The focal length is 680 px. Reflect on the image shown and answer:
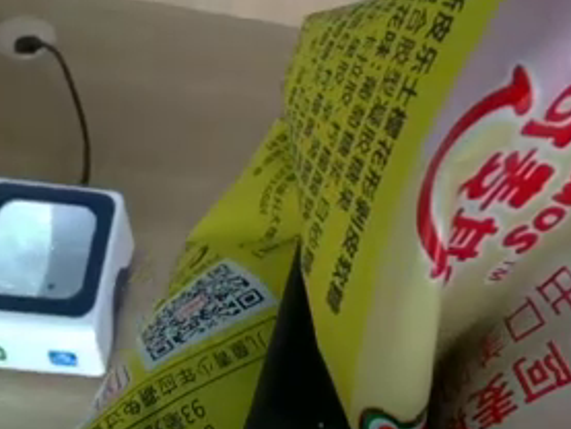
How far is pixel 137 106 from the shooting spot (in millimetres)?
601

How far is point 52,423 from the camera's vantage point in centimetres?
43.0

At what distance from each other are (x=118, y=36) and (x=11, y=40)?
0.095m

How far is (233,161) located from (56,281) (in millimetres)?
202

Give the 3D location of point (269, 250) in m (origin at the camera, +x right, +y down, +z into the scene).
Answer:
(-0.003, 0.006, 0.104)

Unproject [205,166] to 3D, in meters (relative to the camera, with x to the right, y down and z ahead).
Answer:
(-0.067, -0.039, 0.569)

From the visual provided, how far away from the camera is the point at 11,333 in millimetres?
409

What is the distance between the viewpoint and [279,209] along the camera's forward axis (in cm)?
10.7

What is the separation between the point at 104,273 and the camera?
432 mm

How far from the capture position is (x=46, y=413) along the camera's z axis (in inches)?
17.07

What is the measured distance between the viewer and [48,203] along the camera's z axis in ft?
1.480

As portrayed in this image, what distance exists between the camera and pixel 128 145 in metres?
0.573

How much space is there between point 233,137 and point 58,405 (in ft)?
0.879

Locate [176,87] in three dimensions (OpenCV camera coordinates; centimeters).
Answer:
(-9.8, -11.3, 62.0)

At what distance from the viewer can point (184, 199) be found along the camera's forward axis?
54.6cm

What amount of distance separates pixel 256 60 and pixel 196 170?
14.6 centimetres
